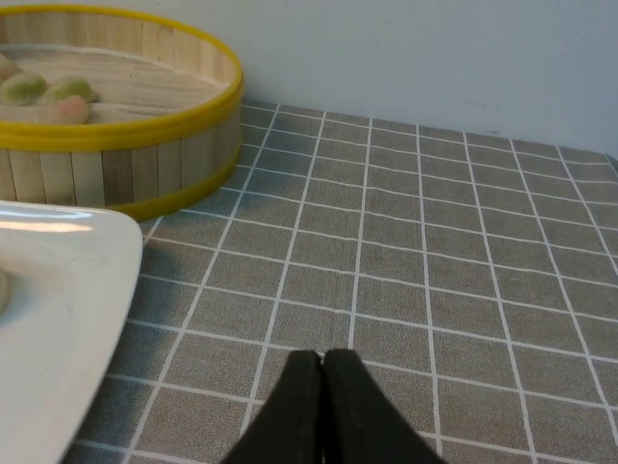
Question: Determine the additional camera distance of the point at <152, 216> over the point at <117, 371>. Answer in a sentence.
Answer: The depth of the point at <152, 216> minus the depth of the point at <117, 371> comes out to 4.4 inches.

Question: is the point at <83, 403> closer than 6.6 inches to the camera
Answer: No.

Question: Let me know the depth of the point at <589, 101>. Answer in a sentence.
Answer: The depth of the point at <589, 101> is 21.5 inches.

Question: Is the point at <107, 141> or is the point at <535, 136> the farther one from the camera? Answer in a sentence.
Answer: Of the point at <107, 141> and the point at <535, 136>, the more remote from the camera is the point at <535, 136>.

Question: Depth estimate for the point at <100, 410>, please. Answer in a sentence.
Answer: The estimated depth of the point at <100, 410> from the camera is 10.7 inches.

Question: What distance separates the point at <117, 371> from the point at <152, 216>? Reply in plain English.
Answer: Straight-line distance, the point at <117, 371> to the point at <152, 216>: 5.4 inches.

Question: Please compute the straight-line distance between the point at <535, 136> and the point at <589, 101>. Answer in a sentence.
Answer: From the point at <535, 136> to the point at <589, 101> it is 2.2 inches.

